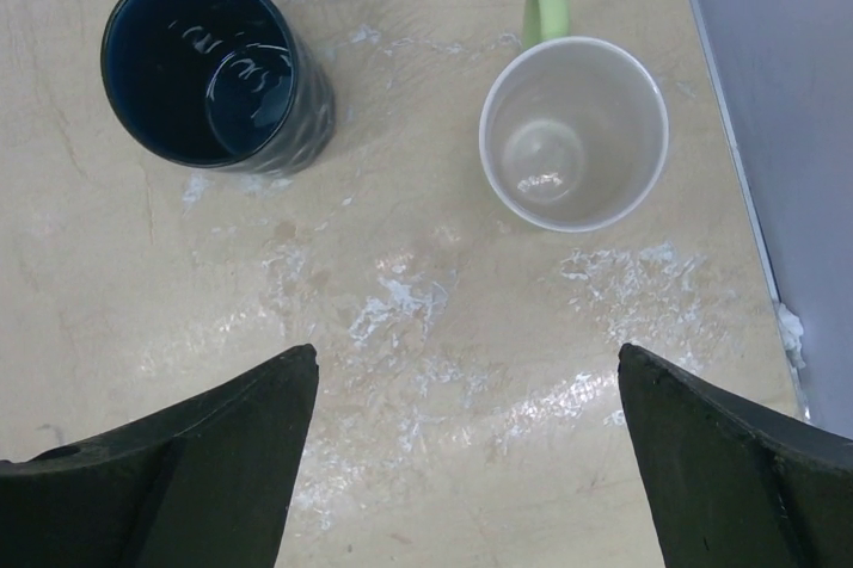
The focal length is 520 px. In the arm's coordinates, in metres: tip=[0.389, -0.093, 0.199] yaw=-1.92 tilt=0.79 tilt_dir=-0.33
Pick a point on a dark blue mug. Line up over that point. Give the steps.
Dark blue mug: at (220, 94)
Spot straight below the gripper: (470, 326)
Error right in the image ≈ -0.150 m
Error up in the image ≈ 0.141 m
Image right, in the arm's axes = (cos(yaw), sin(yaw)) = (cos(-1.92), sin(-1.92)) = (-0.342, -0.940)
Image up, in the arm's axes = (-sin(yaw), cos(yaw)) = (0.940, -0.342)
Move = error right × image right + error up × image up = -0.150 × (-0.342, -0.940) + 0.141 × (0.940, -0.342) = (0.184, 0.093) m
Target = tip + move = (0.389, -0.093) + (0.184, 0.093) = (0.573, 0.000) m
Length of the move = √(0.184² + 0.093²) = 0.206 m
Already lined up (within 0.02 m)? 0.206 ≥ 0.02, so no
